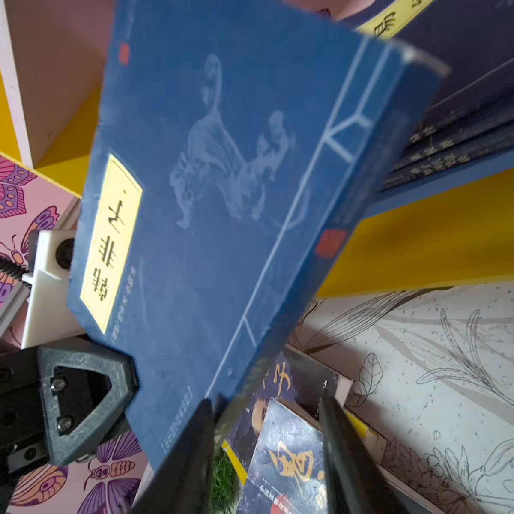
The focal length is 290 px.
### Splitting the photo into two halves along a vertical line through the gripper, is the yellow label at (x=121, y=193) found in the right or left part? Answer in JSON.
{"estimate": "left"}

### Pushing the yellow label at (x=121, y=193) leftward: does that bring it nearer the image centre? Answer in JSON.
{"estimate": "no"}

